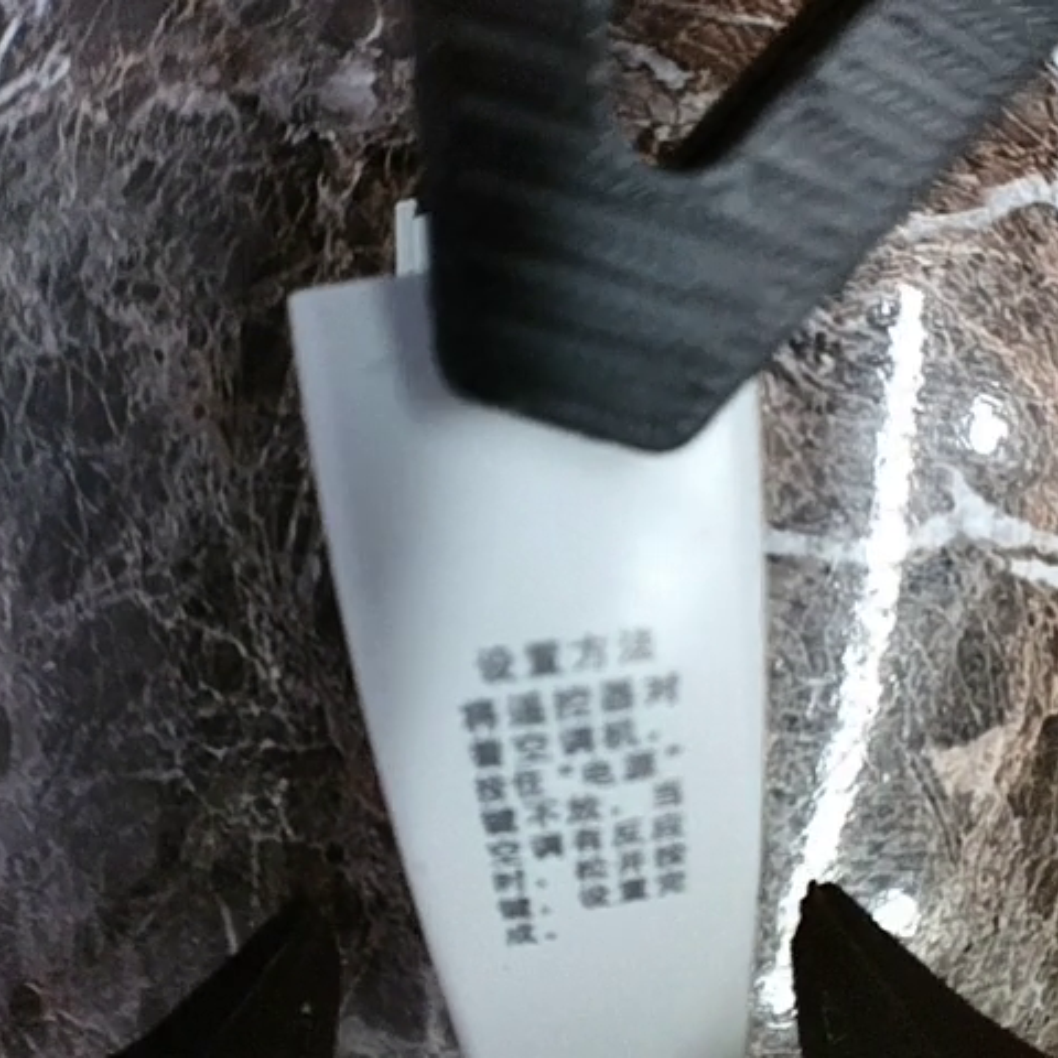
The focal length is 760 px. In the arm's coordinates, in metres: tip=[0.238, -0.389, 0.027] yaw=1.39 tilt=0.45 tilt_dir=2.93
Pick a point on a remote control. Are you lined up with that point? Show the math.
Remote control: at (569, 728)
Where the gripper would land: (566, 889)
Gap right in the picture ≈ -0.001 m
Gap up in the picture ≈ 0.039 m
Picture right, in the arm's axes = (cos(yaw), sin(yaw)) = (cos(1.39), sin(1.39)) = (0.180, 0.984)
Picture up, in the arm's axes = (-sin(yaw), cos(yaw)) = (-0.984, 0.180)
Move = gap right × picture right + gap up × picture up = -0.001 × (0.180, 0.984) + 0.039 × (-0.984, 0.180) = (-0.039, 0.006) m
New position = tip + move = (0.238, -0.389) + (-0.039, 0.006) = (0.199, -0.383) m
Distance to move = √((-0.039)² + 0.006²) = 0.039 m
Lined up (within 0.02 m)? 0.039 ≥ 0.02, so no
